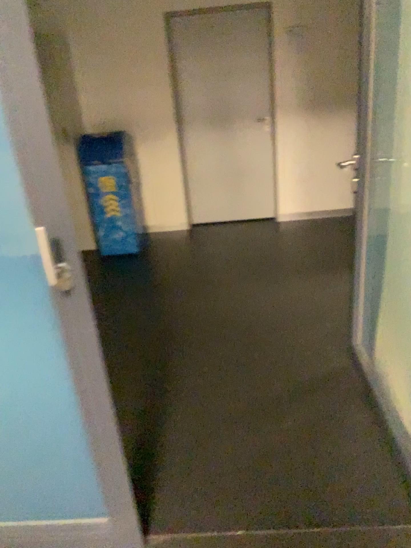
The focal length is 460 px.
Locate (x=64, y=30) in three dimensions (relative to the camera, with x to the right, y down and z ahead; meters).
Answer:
(-1.25, -2.11, 4.07)

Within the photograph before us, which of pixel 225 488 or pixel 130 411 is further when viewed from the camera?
pixel 130 411

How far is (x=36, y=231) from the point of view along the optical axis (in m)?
1.03

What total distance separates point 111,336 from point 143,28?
293 centimetres

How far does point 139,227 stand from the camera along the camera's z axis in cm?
488

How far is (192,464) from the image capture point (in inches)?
73.0

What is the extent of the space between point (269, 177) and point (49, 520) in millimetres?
3895

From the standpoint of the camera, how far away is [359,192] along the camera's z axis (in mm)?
2002

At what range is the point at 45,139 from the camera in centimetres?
101

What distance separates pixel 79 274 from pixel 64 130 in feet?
10.9

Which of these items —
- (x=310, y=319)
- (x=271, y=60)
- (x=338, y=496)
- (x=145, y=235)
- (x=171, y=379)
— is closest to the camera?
(x=338, y=496)

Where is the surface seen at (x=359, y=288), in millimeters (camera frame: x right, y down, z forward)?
(729, 99, 2152)

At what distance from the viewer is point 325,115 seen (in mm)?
4418

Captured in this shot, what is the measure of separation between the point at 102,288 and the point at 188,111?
2.07 m

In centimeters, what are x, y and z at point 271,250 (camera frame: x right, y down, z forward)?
(60, -16, 407)

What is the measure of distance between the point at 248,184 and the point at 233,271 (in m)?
1.49

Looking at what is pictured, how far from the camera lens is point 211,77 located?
175 inches

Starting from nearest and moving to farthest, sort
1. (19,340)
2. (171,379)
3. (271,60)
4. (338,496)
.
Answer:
(19,340) < (338,496) < (171,379) < (271,60)

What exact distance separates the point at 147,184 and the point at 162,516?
3.58m

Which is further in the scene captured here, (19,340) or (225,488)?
(225,488)

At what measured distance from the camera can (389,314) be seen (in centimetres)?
197

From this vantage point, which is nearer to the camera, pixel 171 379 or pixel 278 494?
pixel 278 494

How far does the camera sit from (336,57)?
421 cm
